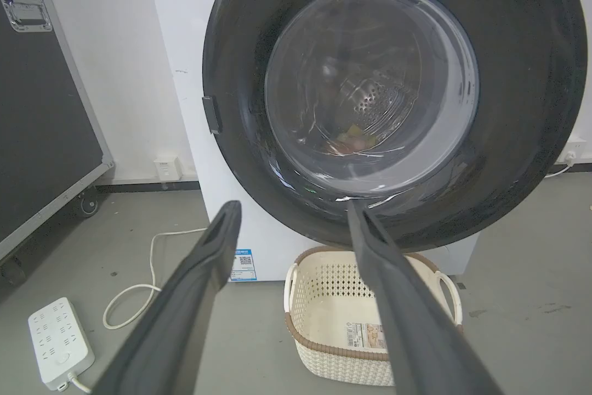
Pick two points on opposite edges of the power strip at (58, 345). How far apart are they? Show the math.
True size ≈ 10.8 cm
Endpoints: (36, 356), (84, 334)
Size in the image = √((84 - 36)² + (356 - 334)²) = 53 px
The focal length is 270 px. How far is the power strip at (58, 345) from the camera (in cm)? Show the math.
Distance = focal length × true size / size in the image = 270 × 10.8 / 53 = 55.0 cm
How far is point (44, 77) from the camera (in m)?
0.83
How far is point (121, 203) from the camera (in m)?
1.16
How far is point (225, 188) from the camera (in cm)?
55.7
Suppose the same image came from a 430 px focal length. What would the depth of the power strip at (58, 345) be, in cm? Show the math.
Distance = focal length × true size / size in the image = 430 × 10.8 / 53 = 87.6 cm
